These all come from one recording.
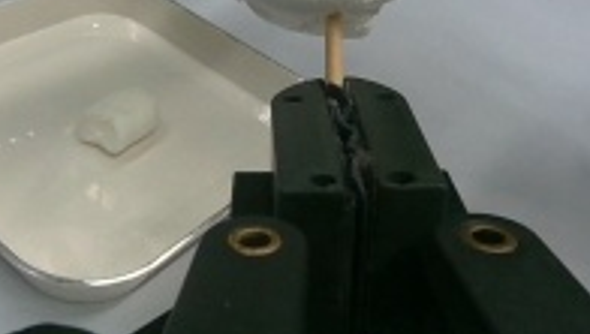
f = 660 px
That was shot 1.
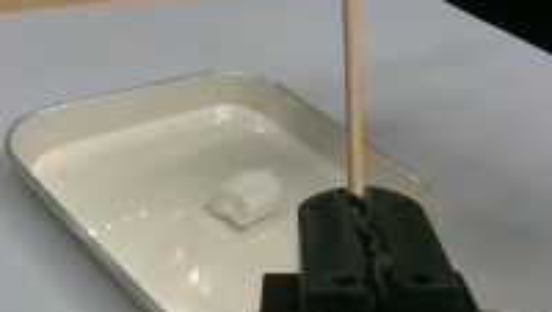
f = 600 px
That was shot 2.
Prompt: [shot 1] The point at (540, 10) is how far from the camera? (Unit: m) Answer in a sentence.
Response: Its depth is about 0.460 m.

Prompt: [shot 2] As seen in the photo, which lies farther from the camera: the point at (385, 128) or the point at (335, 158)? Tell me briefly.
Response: The point at (385, 128), by depth.

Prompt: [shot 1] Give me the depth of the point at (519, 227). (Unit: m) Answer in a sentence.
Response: It's about 0.078 m away.

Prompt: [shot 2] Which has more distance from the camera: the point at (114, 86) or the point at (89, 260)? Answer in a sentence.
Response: The point at (114, 86) is more distant.

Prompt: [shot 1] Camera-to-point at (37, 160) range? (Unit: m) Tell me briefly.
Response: About 0.242 m.

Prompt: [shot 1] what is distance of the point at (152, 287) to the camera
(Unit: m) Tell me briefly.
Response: Approximately 0.216 m.

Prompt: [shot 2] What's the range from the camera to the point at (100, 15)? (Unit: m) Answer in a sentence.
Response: Its depth is about 0.410 m.

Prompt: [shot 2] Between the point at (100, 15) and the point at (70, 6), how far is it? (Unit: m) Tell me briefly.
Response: Around 0.020 m, point to point.

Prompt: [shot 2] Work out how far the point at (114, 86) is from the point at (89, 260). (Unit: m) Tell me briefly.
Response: 0.136 m

